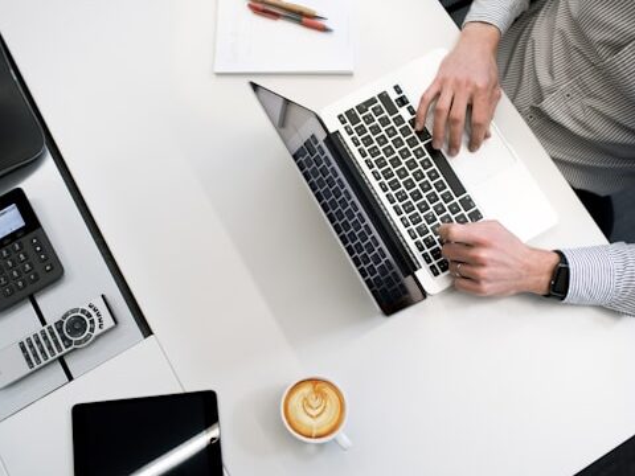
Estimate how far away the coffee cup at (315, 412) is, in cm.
78.4
